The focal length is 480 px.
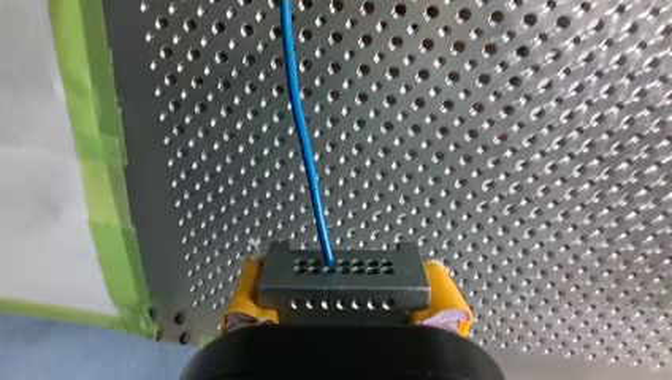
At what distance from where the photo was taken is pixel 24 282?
503mm

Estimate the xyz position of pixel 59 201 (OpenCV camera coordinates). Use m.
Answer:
(-0.250, -0.001, 0.430)

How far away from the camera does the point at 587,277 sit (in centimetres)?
39.5

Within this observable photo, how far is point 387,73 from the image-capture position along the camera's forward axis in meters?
0.33

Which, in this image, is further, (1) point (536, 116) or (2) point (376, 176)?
(2) point (376, 176)

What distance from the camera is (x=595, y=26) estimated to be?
29.4 cm

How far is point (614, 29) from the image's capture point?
0.961ft

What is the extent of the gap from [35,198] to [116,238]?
0.08m

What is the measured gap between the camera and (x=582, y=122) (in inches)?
12.86

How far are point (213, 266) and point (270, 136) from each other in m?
0.15

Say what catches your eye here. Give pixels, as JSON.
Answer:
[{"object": "black connector", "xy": [341, 274]}, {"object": "cable", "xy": [306, 135]}]

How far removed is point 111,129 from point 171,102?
61 mm

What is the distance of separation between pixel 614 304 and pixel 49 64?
1.611ft

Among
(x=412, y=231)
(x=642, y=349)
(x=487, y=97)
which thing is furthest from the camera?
(x=642, y=349)

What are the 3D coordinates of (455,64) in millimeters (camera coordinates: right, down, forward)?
(78, -92, 317)

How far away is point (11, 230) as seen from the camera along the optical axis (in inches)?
18.19

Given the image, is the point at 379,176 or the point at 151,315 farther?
the point at 151,315

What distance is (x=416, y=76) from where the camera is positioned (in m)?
0.32
